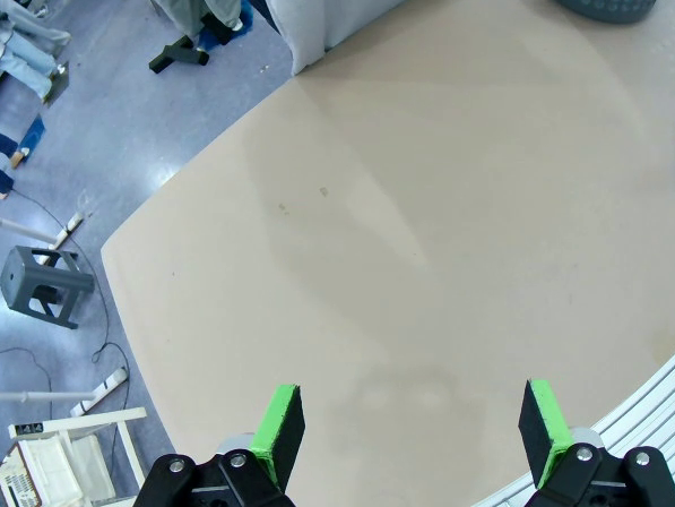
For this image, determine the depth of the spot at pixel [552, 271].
About 391 mm
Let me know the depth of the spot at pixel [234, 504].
About 84 mm
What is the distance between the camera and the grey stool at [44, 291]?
About 1676 mm
